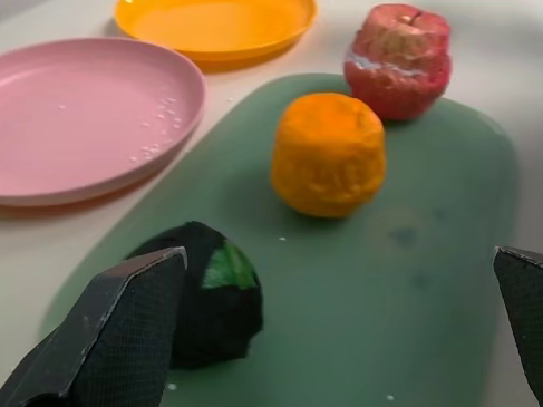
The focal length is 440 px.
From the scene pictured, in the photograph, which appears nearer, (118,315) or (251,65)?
(118,315)

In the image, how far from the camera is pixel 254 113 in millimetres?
342

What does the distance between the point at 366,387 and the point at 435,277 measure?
0.075 metres

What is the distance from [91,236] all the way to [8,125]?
138 mm

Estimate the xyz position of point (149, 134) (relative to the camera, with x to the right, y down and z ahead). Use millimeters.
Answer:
(-86, -49, 324)

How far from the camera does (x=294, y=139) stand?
230mm

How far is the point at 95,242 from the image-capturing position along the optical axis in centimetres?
25.6

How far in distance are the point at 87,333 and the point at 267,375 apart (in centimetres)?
14.1

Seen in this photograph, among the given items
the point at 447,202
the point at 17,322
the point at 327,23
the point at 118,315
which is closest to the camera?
the point at 118,315

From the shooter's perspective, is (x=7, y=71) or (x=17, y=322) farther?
(x=7, y=71)

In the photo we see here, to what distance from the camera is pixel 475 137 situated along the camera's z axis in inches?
12.41

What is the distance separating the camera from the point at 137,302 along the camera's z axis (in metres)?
0.076

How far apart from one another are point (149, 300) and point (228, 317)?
9.6 cm

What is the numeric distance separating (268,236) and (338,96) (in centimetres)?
9.0

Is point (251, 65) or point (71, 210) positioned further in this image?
point (251, 65)

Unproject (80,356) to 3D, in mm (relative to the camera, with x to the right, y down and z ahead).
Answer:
(-26, 21, 61)

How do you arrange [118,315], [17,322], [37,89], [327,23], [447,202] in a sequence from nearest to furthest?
[118,315], [17,322], [447,202], [37,89], [327,23]

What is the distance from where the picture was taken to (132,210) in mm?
273

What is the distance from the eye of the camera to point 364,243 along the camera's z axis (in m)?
0.246

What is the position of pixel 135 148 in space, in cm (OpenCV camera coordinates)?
(-9.3, -3.7, 31.2)

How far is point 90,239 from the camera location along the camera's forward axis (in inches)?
10.14

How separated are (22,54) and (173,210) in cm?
21.5

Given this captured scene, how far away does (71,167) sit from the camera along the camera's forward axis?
0.299 meters
